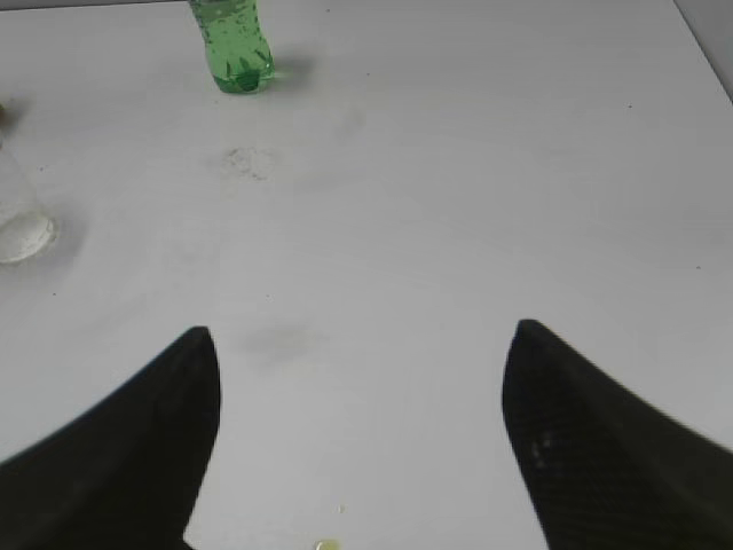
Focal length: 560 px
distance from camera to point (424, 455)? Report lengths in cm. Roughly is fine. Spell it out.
thirty-two centimetres

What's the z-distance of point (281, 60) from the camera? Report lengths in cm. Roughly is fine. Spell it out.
fifty-seven centimetres

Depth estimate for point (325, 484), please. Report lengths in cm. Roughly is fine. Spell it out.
thirty-two centimetres

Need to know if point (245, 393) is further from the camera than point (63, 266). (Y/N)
N

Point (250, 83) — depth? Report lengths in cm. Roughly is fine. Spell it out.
fifty-four centimetres

